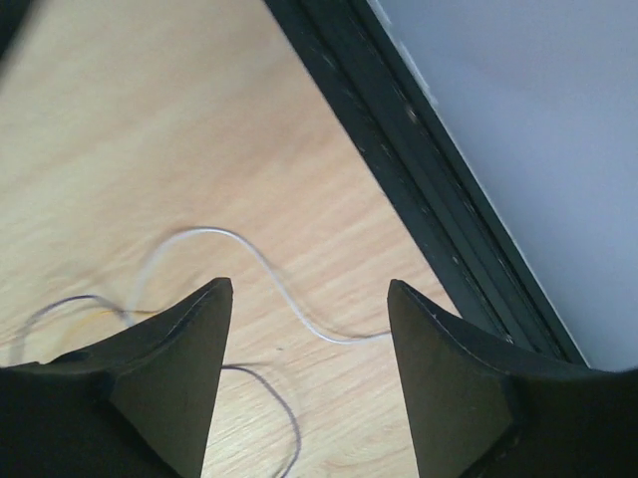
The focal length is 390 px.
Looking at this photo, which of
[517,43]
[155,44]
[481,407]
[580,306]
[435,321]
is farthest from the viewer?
[580,306]

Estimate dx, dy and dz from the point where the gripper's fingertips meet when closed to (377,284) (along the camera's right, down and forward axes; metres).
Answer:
(0.045, 0.012, 0.126)

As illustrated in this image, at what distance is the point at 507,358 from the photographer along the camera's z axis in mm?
75

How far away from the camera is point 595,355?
0.312m

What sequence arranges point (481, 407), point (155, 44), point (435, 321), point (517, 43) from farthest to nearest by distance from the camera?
point (155, 44), point (517, 43), point (435, 321), point (481, 407)

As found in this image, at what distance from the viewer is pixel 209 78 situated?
0.831 feet

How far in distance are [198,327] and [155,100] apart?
20.0 centimetres

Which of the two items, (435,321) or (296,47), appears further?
(296,47)

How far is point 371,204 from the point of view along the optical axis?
0.268m

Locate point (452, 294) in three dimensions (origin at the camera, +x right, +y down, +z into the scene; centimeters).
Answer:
(9.4, 3.8, 28.0)

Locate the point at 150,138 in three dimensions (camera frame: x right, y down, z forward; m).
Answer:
(-0.113, -0.068, 0.257)

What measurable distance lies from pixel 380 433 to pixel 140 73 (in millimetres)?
302

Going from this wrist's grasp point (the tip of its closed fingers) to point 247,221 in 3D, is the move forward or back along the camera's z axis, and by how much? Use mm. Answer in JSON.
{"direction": "forward", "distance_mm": 117}

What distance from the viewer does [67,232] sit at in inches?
10.35

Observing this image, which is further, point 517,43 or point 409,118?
point 409,118

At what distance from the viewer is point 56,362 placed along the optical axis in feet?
0.235

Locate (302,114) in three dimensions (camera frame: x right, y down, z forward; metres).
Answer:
(-0.012, -0.084, 0.258)

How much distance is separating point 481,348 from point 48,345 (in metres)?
0.300

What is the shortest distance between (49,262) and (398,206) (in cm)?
24.4

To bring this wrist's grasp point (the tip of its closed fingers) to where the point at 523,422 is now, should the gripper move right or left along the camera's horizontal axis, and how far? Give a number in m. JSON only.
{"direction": "right", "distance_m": 0.033}

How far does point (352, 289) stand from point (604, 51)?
187 mm

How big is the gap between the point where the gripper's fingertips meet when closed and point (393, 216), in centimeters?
13.7

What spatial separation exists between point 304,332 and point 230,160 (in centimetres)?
12.9

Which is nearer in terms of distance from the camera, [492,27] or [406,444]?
[492,27]

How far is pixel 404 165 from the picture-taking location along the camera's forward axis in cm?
28.6

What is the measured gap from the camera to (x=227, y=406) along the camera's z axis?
28.3cm

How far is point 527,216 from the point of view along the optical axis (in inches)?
10.96
